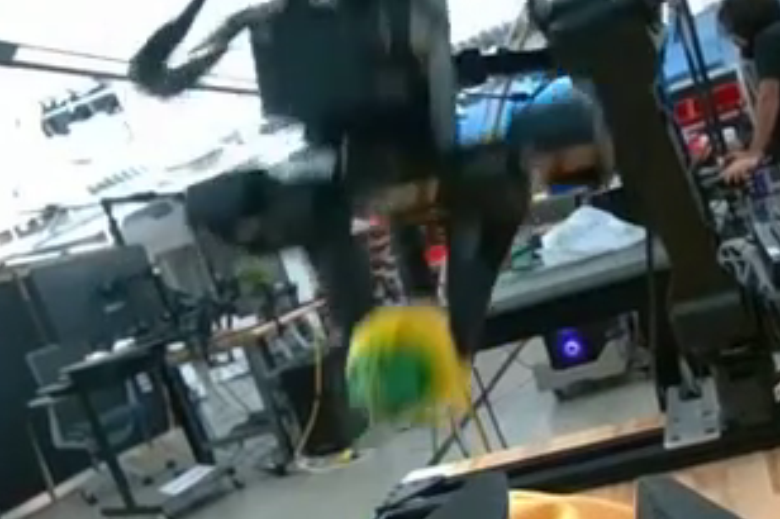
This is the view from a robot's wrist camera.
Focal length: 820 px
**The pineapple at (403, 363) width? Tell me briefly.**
Edge to edge, the pineapple at (403, 363) spans 0.052 m.

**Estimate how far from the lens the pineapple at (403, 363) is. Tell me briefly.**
The pineapple at (403, 363) is at a depth of 0.344 m.

